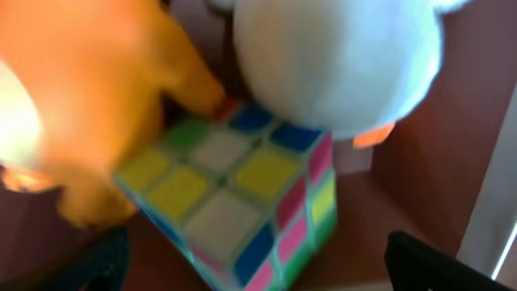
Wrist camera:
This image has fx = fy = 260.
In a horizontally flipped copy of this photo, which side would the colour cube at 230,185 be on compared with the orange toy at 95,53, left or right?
left
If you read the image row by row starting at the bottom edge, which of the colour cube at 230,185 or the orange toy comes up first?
the colour cube
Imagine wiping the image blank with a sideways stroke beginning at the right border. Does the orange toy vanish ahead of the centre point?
no
